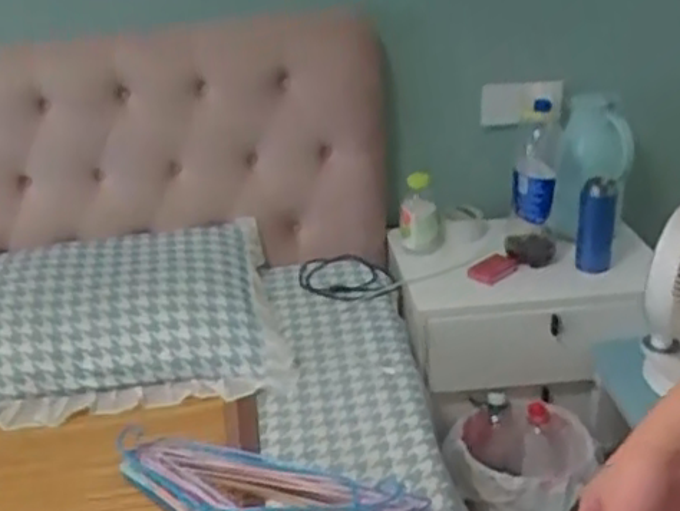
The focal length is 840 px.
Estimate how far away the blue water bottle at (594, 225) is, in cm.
159.9
